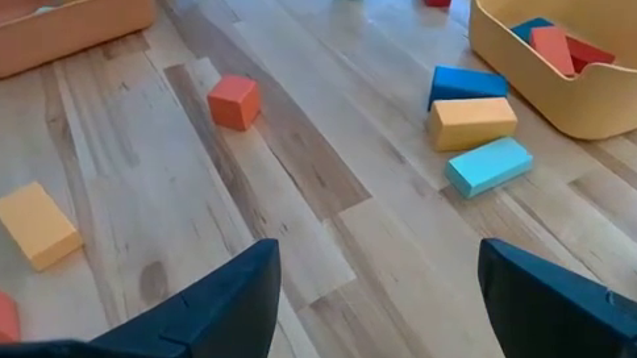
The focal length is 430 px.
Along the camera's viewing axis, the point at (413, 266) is 10.6 inches out.
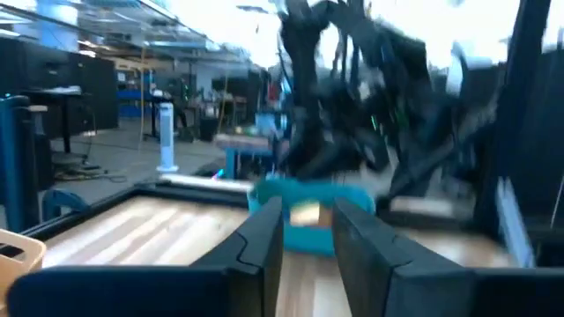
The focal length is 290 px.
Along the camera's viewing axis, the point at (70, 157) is 149.6 inches out.
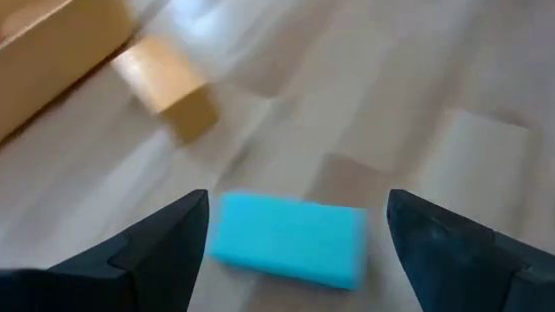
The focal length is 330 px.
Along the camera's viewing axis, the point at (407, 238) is 3.7 inches out.
